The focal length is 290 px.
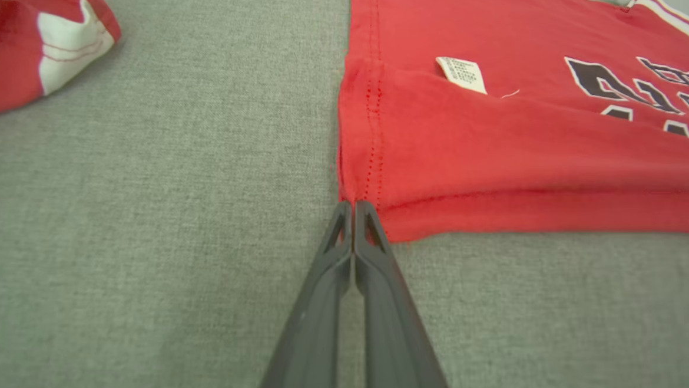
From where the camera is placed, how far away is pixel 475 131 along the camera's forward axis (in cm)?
13.5

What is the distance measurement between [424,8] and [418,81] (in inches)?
3.01

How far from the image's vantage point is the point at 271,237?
0.353 ft

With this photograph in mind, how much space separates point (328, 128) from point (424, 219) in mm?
57

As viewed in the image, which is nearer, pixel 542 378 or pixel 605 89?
pixel 542 378

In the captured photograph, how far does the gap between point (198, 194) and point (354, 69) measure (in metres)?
0.09

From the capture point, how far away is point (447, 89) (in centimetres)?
13.8

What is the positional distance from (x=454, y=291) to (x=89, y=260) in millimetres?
130

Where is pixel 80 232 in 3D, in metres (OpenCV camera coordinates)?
(-0.093, 0.014, 0.100)

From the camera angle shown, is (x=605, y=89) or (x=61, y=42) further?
(x=605, y=89)

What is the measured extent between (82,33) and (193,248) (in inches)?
3.76

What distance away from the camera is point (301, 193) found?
115 millimetres

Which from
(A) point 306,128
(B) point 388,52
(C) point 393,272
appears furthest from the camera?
(B) point 388,52

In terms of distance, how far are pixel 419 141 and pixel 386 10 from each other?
0.323ft

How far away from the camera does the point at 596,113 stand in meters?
0.15

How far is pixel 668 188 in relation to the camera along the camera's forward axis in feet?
0.45

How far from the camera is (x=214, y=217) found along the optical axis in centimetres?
10.8

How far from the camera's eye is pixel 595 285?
0.387 feet

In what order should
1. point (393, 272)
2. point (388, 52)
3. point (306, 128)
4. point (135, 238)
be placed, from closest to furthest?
point (393, 272), point (135, 238), point (306, 128), point (388, 52)

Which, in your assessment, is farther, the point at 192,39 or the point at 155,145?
the point at 192,39

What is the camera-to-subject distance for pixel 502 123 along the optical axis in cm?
13.8

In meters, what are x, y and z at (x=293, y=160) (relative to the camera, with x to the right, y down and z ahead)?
(-0.021, -0.014, 0.120)

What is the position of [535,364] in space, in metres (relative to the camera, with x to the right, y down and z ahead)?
(0.070, 0.062, 0.105)
